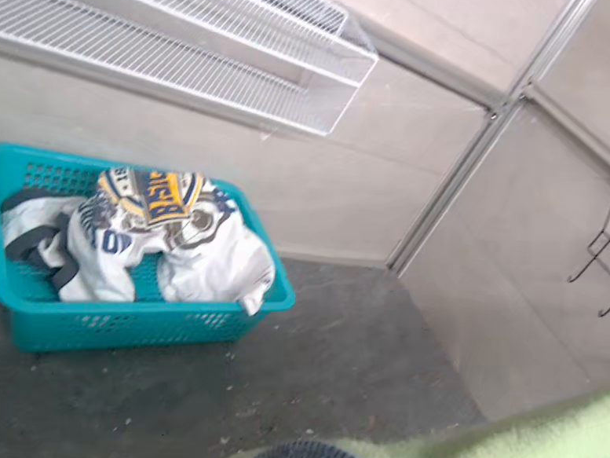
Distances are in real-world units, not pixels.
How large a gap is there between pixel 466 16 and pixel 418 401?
0.61 metres

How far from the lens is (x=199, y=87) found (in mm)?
681

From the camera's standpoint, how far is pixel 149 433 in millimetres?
619

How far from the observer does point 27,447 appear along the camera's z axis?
556mm

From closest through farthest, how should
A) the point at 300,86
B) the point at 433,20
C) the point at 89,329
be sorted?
1. the point at 89,329
2. the point at 300,86
3. the point at 433,20

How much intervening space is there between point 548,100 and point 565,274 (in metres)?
0.32

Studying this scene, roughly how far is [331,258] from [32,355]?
0.56 metres

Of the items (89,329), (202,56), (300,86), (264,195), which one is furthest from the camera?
(264,195)

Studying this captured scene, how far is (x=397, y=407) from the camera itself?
0.82 metres

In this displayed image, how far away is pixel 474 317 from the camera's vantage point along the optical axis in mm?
1053

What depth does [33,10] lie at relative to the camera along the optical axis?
58.5 centimetres

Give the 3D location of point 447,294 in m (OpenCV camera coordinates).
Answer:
(0.317, 0.132, 1.110)

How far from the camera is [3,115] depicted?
2.284 feet

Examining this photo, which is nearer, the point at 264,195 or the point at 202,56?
the point at 202,56

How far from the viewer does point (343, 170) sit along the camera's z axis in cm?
97.4

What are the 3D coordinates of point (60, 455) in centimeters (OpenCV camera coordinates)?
(-23.7, 21.1, 56.1)

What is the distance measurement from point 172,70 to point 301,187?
0.35 m

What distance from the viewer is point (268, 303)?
0.71m

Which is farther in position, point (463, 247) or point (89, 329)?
point (463, 247)

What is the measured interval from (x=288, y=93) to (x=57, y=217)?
0.33 metres

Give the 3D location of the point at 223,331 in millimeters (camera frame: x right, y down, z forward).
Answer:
(-105, 132, 744)

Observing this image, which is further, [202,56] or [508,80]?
[508,80]

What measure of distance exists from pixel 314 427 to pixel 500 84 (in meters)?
0.70
